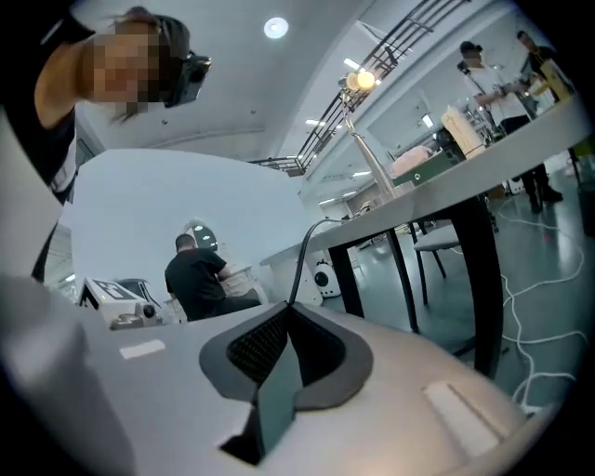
### How far back from the lens is the point at (x=192, y=147)?
4.33 m.

### Does the point at (x=378, y=204) or the point at (x=207, y=205) sit farther from the camera?
The point at (x=207, y=205).

### What's the distance from my viewpoint to the point at (x=384, y=199)?
0.32 m.

### Please give distance of the point at (x=192, y=147) from the point at (x=207, y=205).
4.90 m.

### Is the distance from the camera to the point at (x=216, y=267) smaller than the distance from the camera to the point at (x=340, y=212)?
Yes.

### What's the camera's distance to the point at (x=244, y=218)?
1.92 m.

### How distant is the point at (x=378, y=204) from the point at (x=216, y=267)?
1.13 m.

